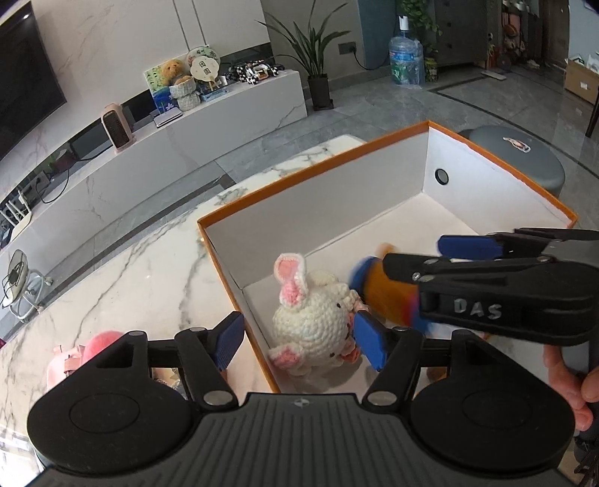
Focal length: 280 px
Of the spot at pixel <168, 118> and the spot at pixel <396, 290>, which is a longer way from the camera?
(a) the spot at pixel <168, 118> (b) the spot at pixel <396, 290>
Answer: (a)
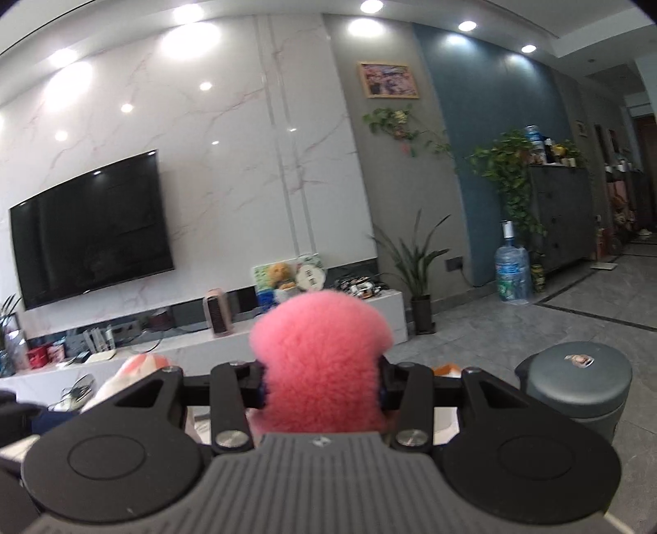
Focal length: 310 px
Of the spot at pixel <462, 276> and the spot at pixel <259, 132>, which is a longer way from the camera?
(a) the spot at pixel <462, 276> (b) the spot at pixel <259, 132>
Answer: (a)
